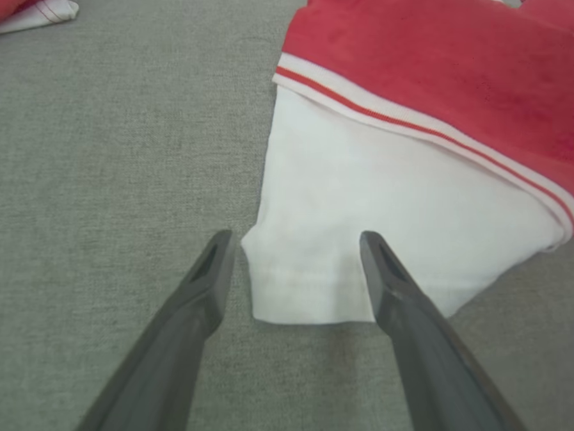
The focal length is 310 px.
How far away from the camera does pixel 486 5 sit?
6.15 inches

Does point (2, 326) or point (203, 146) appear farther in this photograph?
point (203, 146)

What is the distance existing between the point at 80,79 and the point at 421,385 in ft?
0.656

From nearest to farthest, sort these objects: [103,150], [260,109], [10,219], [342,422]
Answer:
[342,422] → [10,219] → [103,150] → [260,109]

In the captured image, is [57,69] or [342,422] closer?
[342,422]

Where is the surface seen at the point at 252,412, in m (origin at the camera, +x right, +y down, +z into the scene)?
(-0.011, 0.063, 0.095)

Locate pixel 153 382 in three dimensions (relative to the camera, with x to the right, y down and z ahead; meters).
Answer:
(-0.027, 0.034, 0.060)

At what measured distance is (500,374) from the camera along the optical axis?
11.1 centimetres

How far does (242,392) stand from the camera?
98mm

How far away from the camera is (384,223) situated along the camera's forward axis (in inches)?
5.18

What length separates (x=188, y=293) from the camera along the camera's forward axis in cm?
8.0

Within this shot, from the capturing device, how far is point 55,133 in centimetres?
14.0

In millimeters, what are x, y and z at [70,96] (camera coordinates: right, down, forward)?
(-109, -60, 154)

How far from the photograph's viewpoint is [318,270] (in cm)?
12.0

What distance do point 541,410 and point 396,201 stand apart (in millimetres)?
96

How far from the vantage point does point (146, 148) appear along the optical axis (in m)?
0.141

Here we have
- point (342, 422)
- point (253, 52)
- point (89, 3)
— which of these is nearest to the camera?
point (342, 422)

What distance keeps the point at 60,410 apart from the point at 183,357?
6.1 centimetres

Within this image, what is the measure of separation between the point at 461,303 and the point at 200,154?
0.423ft

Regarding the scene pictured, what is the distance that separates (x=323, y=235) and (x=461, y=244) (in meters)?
0.058

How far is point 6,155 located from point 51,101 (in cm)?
3.6

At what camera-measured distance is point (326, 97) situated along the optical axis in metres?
0.158

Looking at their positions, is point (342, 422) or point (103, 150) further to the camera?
point (103, 150)
